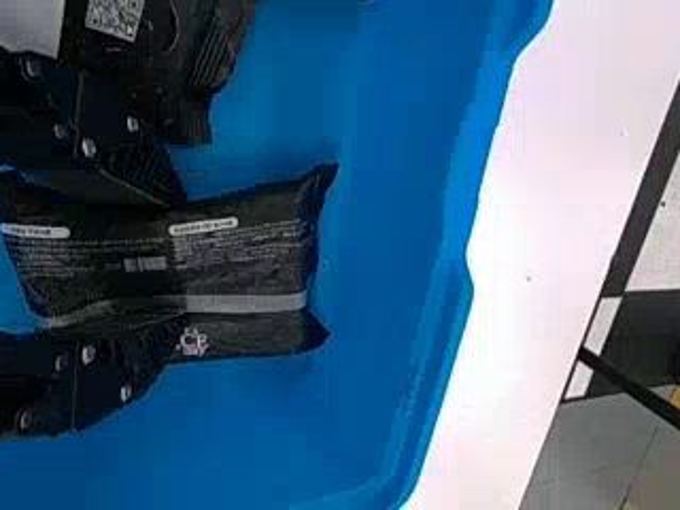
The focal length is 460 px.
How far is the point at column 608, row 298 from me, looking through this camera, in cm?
156.8 centimetres

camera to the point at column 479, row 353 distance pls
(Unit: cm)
29.5 centimetres

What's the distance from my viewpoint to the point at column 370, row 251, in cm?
20.0 centimetres

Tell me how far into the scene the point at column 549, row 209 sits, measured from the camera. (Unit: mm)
272 millimetres

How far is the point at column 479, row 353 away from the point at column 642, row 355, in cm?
186.9 centimetres

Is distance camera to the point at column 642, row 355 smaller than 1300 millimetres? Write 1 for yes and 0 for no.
0

